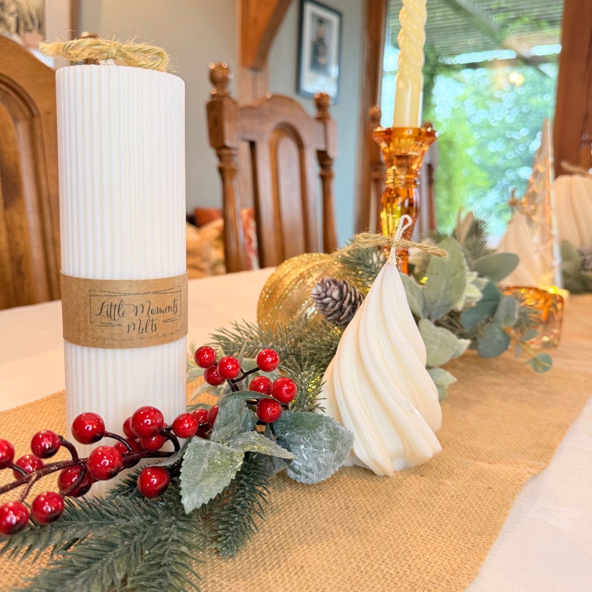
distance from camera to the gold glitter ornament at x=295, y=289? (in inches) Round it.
approx. 27 in
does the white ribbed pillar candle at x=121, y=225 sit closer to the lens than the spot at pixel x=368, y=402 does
yes
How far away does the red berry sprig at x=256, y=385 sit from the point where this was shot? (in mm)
approx. 456 mm
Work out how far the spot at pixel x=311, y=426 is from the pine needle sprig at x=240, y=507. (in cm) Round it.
approx. 6 cm
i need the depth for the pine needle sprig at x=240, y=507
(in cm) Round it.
approx. 42 cm
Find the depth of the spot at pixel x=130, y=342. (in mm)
approx. 433 mm
